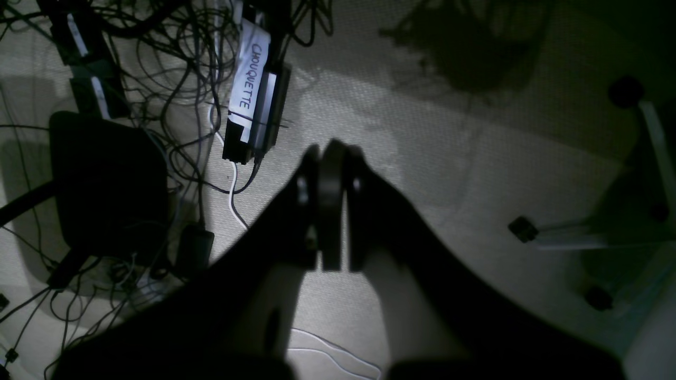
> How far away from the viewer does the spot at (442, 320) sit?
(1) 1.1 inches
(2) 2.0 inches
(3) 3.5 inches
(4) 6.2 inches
(2)
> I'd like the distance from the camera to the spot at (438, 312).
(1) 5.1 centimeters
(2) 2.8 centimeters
(1)
